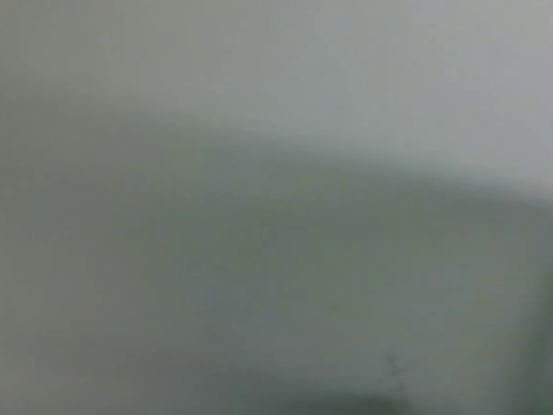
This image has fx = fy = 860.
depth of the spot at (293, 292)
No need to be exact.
5 inches
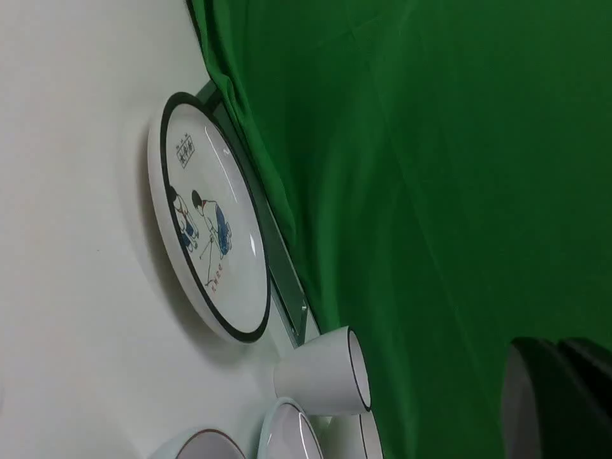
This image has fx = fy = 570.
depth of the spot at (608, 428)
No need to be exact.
3 inches
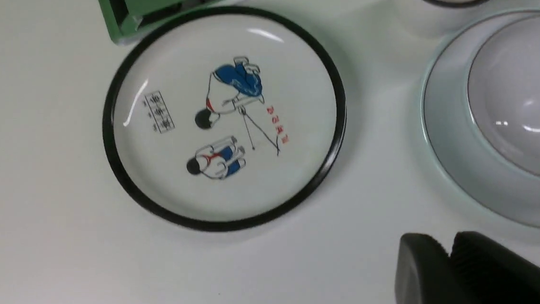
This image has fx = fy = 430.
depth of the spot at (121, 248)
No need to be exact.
13 inches
